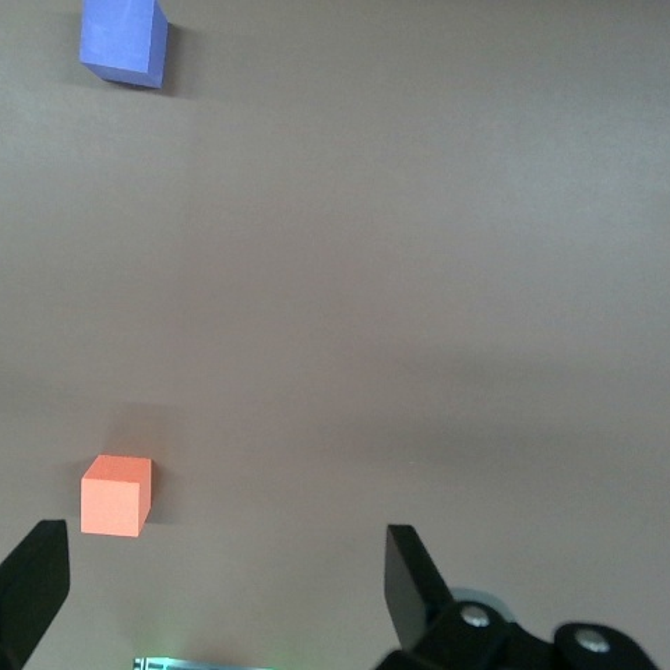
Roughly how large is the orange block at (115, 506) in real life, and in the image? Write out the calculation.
Real span ≈ 8.4 cm
Endpoints: (114, 535), (117, 455)
Span in pixels = √((117 - 114)² + (535 - 455)²) = 80 px
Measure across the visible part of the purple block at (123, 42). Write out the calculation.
Real span ≈ 7.7 cm
Endpoints: (79, 39), (166, 45)
Span in pixels = √((166 - 79)² + (45 - 39)²) = 87 px
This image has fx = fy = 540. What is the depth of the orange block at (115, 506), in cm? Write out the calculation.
Depth = focal length × real span / span in pixels = 540 × 8.4 / 80 = 56.7 cm
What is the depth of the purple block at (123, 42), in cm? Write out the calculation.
Depth = focal length × real span / span in pixels = 540 × 7.7 / 87 = 47.8 cm
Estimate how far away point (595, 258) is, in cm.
56.0
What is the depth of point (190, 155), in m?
0.538
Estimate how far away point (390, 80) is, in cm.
52.1
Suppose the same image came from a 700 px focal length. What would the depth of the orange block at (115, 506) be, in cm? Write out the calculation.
Depth = focal length × real span / span in pixels = 700 × 8.4 / 80 = 73.5 cm
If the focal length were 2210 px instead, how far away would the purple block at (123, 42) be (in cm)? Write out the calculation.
Depth = focal length × real span / span in pixels = 2210 × 7.7 / 87 = 195.6 cm
